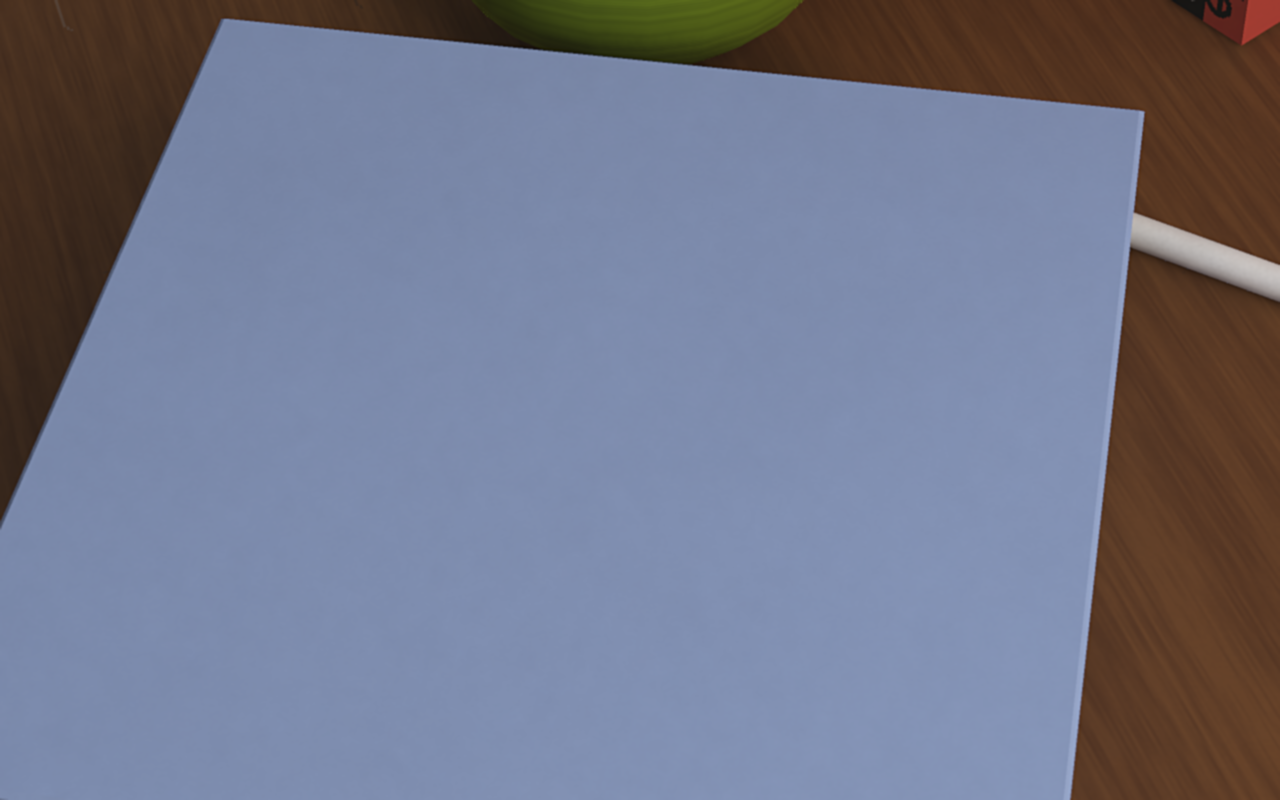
The distance from the camera to the spot at x=758, y=585 is 400 millimetres.
The spot at x=761, y=402 sits 423 millimetres from the camera.
The Euclidean distance from the spot at x=617, y=379 to the spot at x=748, y=370 measures 18 millimetres.
The spot at x=929, y=278 sits 439 millimetres from the camera.
The image puts the spot at x=748, y=370 at a depth of 427 millimetres.
The camera's distance to the spot at x=572, y=547 comes out to 405 millimetres.
The estimated depth of the spot at x=617, y=379 from the camera is 426 millimetres.
The depth of the spot at x=863, y=552 is 403 millimetres.
